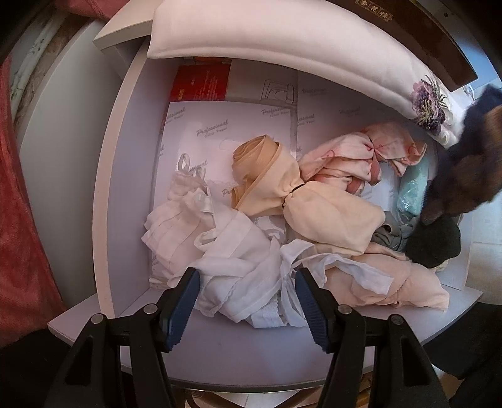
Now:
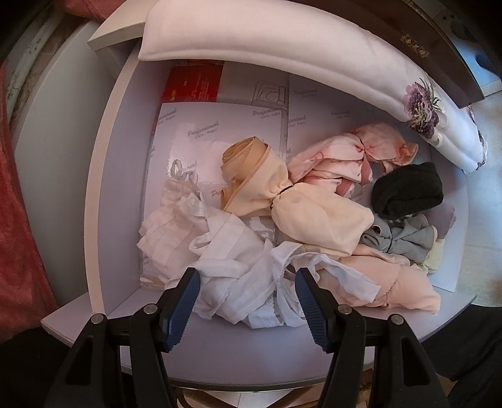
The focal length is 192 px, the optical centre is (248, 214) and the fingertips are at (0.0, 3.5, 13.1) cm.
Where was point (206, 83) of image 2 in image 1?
[214, 81]
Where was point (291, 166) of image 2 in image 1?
[302, 164]
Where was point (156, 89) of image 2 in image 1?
[163, 88]
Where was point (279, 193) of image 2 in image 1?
[291, 192]
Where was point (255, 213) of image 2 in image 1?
[267, 212]
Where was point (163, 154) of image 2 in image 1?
[172, 153]
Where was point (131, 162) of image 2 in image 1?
[140, 161]
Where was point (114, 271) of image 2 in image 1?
[125, 273]
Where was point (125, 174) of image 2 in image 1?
[133, 172]
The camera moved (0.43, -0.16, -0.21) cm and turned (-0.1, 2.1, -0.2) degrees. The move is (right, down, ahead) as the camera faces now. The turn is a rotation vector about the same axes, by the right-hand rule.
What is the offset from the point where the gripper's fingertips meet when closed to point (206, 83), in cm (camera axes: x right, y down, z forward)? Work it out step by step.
Same point in image 1: (214, 81)
Lens distortion: too large to triangulate
Depth by eye ≈ 21.1 cm
Right of the camera ≈ -5.7 cm
Down from the camera ≈ -17.7 cm
From the fingertips = (right, down, depth) - fingertips = (-5.7, -17.7, 21.1) - (0.0, 3.5, 13.1) = (-5.7, -21.2, 8.0) cm
Would the fingertips close on that exact spot? no
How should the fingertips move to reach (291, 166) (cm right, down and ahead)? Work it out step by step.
Same point in image 1: (302, 164)
Lens distortion: small
With the camera's turn undone = (302, 164) rotated by (0.1, -2.1, 0.2) degrees = (295, 164)
Disparity in x = 295 - 291 = 4 px, too small to triangulate
Depth by eye ≈ 21.5 cm
Right of the camera ≈ 4.9 cm
Down from the camera ≈ -5.5 cm
From the fingertips = (right, down, depth) - fingertips = (4.9, -5.5, 21.5) - (0.0, 3.5, 13.1) = (4.9, -9.0, 8.4) cm
Would the fingertips close on that exact spot? no
